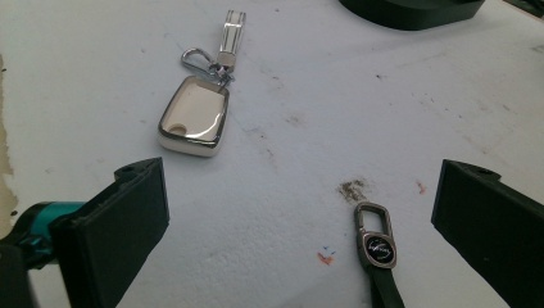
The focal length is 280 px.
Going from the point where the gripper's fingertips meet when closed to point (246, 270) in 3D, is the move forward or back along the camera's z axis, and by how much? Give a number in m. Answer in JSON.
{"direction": "forward", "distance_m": 0.031}

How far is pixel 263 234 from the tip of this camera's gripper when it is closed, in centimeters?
6.1

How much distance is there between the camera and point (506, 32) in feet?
1.484

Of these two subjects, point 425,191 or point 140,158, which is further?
point 425,191

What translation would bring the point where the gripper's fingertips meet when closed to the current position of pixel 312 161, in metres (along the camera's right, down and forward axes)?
(0.019, -0.002, 0.087)

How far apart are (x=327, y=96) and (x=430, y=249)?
145 millimetres

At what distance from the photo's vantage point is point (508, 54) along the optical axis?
396 millimetres

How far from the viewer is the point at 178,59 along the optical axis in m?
0.248

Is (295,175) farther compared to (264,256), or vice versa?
(295,175)

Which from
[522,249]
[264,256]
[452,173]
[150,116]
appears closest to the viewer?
[522,249]

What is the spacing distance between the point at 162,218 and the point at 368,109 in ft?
0.690

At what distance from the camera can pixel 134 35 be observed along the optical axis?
0.258 m

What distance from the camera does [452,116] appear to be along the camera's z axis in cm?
27.0

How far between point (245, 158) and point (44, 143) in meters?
0.124

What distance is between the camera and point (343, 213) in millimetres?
177

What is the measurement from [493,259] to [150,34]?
0.295m

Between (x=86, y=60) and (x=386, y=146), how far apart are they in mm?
253

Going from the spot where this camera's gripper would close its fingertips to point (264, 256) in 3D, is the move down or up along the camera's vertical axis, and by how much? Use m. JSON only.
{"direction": "down", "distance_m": 0.048}

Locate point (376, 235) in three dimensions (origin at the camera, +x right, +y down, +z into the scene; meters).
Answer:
(0.061, 0.048, 0.162)

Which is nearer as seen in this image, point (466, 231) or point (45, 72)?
point (466, 231)

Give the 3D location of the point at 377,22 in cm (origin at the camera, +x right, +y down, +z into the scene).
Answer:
(14.3, -17.9, 37.6)

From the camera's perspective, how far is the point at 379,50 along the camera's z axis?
32.8 centimetres

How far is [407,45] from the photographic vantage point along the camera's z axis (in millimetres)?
351

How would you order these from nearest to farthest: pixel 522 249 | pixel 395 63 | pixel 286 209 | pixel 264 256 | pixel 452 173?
pixel 522 249
pixel 452 173
pixel 264 256
pixel 286 209
pixel 395 63

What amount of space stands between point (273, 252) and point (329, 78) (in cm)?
18.2

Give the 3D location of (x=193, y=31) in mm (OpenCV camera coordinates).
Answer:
(-80, -124, 281)

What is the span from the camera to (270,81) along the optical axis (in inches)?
9.87
